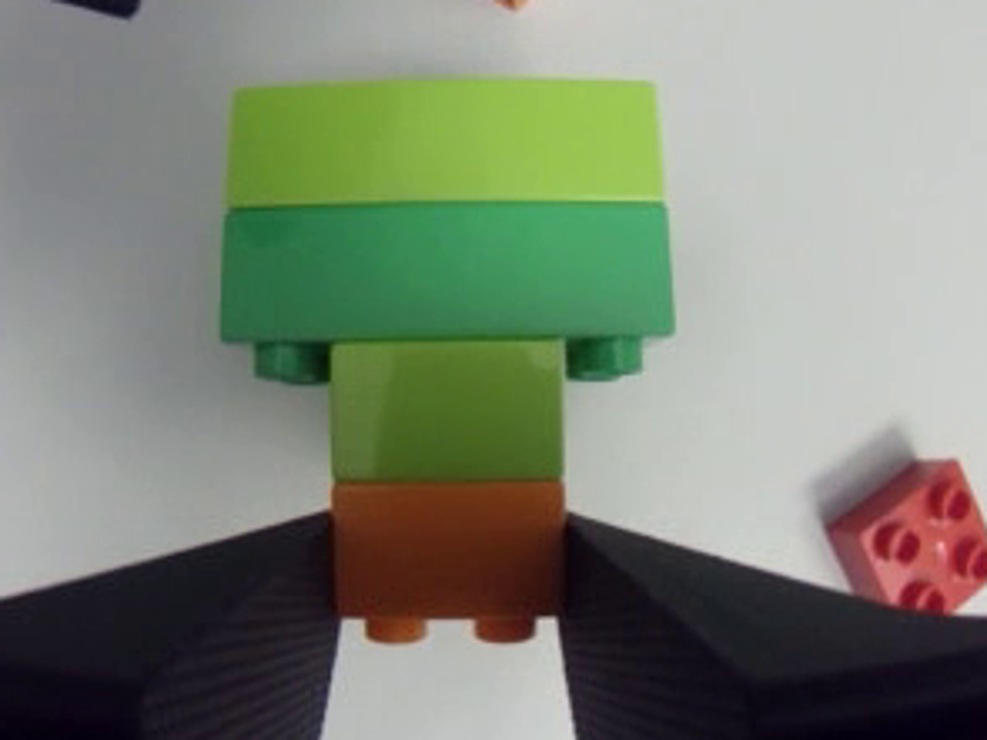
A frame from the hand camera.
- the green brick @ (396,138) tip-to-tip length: 6.1 cm.
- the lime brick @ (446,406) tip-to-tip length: 3.0 cm.
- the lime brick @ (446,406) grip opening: 1.8 cm.
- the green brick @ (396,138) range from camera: 10.4 cm.
